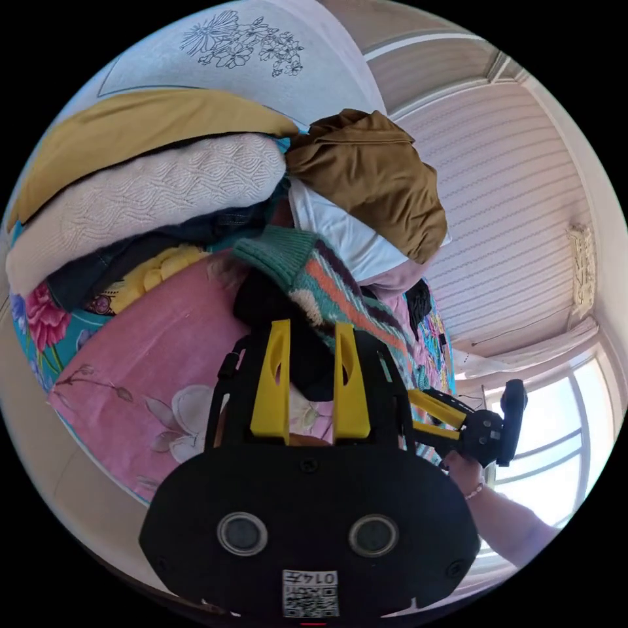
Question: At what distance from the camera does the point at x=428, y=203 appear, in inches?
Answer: approximately 11.2 in

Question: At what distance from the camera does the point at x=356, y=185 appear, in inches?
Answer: approximately 10.9 in

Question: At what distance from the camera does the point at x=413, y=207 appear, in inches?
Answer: approximately 11.2 in

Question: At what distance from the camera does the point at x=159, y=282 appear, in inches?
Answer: approximately 7.4 in

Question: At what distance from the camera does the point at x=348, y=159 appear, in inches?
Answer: approximately 9.6 in

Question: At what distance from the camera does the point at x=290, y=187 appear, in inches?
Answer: approximately 11.7 in

